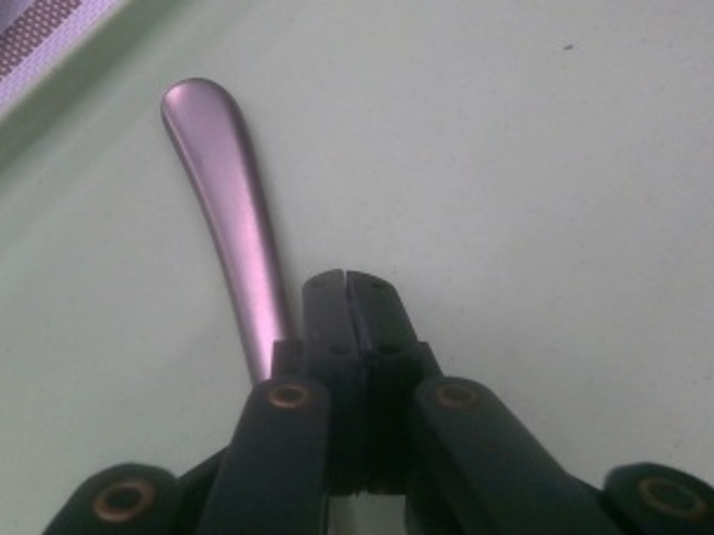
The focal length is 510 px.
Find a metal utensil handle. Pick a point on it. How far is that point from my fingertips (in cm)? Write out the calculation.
Where the fingertips would meet: at (338, 317), depth: about 11.4 cm
Metal utensil handle: at (201, 119), depth: about 12.8 cm
Forward = object depth - fingertip depth = 12.8 - 11.4 = 1.4 cm
Right of the fingertips: about -3.3 cm
Down from the fingertips: about -4.9 cm
Distance = sqrt(forward^2 + right^2 + down^2) = sqrt(1.4^2 + (-3.3)^2 + (-4.9)^2) = 6.1 cm
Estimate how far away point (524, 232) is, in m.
0.121
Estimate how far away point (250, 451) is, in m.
0.060
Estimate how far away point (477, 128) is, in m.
0.128
